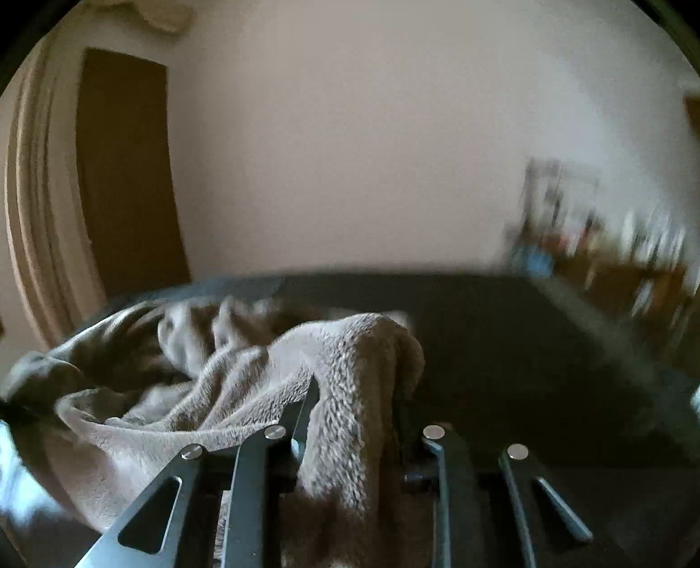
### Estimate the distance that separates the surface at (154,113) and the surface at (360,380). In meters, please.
2.168

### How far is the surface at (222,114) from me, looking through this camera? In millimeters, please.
1392

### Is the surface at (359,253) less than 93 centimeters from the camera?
no

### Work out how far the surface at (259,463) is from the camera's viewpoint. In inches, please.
2.4

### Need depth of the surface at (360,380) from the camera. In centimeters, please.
8.9

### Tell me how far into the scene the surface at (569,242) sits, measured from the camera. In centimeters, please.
114.1

